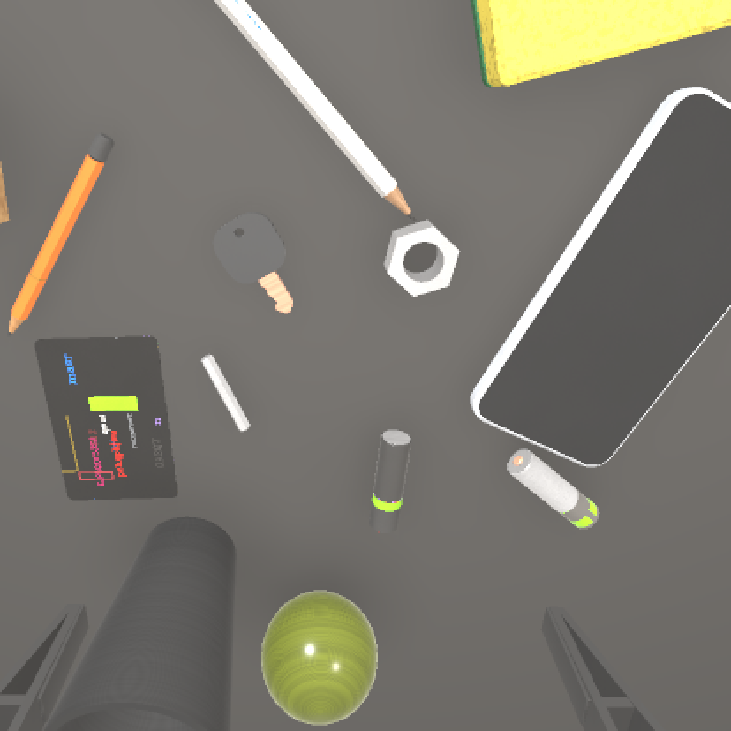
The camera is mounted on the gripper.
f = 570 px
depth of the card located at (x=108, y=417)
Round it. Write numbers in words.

twenty-six centimetres

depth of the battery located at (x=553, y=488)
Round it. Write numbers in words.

twenty-eight centimetres

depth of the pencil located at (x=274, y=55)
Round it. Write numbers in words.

twenty centimetres

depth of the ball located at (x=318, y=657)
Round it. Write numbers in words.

twenty-seven centimetres

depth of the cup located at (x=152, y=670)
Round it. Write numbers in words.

twenty centimetres

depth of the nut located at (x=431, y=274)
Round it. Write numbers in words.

twenty-four centimetres

